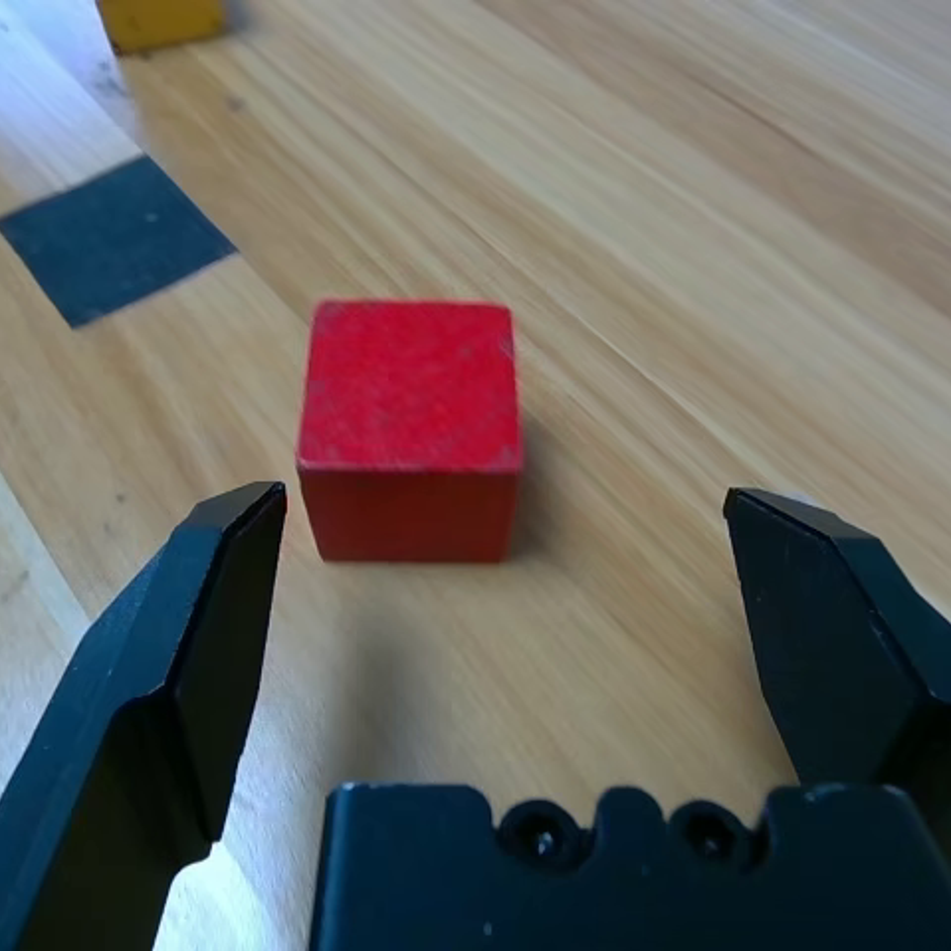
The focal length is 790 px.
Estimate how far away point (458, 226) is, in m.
0.223
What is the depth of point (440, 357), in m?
0.146
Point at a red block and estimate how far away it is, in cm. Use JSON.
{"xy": [409, 424], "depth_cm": 13.7}
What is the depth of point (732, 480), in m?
0.176
